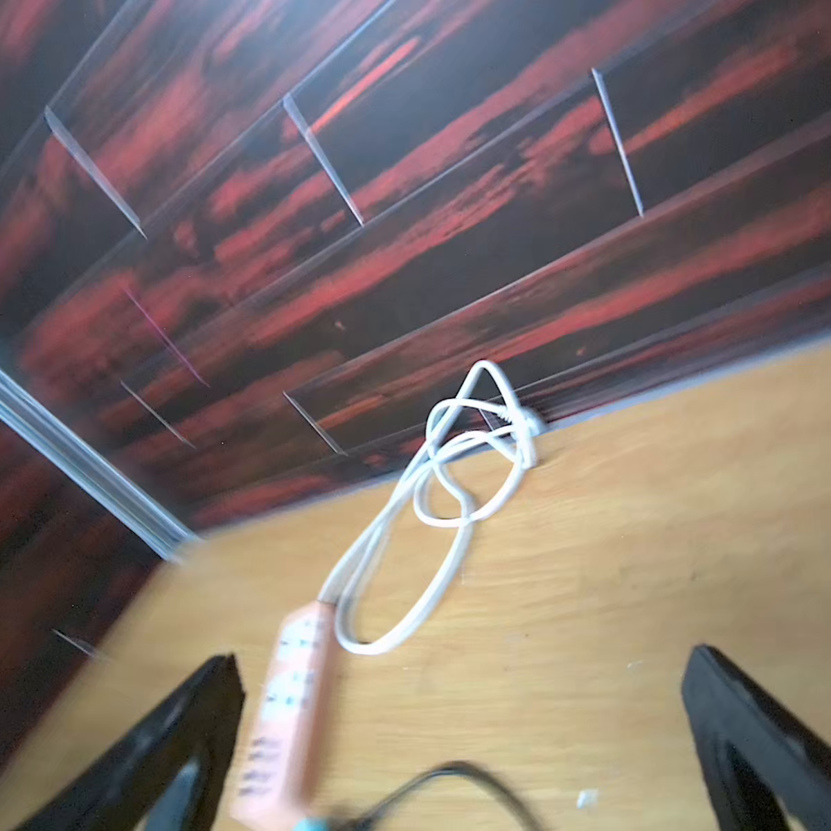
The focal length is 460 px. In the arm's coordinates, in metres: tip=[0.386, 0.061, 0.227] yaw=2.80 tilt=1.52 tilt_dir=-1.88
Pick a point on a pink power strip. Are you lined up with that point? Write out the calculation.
Pink power strip: pixel (270, 803)
Where the gripper would land if it went straight down: below the picture
Gap right in the picture ≈ -0.271 m
Gap up in the picture ≈ 0.100 m
Picture right, in the arm's axes = (cos(yaw), sin(yaw)) = (cos(2.80), sin(2.80)) = (-0.942, 0.335)
Picture up, in the arm's axes = (-sin(yaw), cos(yaw)) = (-0.335, -0.942)
Move = gap right · picture right + gap up · picture up = -0.271 · (-0.942, 0.335) + 0.100 · (-0.335, -0.942) = (0.222, -0.185) m
New position = tip + move = (0.386, 0.061) + (0.222, -0.185) = (0.608, -0.124) m
Length of the move = √(0.222² + (-0.185)²) = 0.289 m
Lined up (within 0.02 m)? 0.289 ≥ 0.02, so no
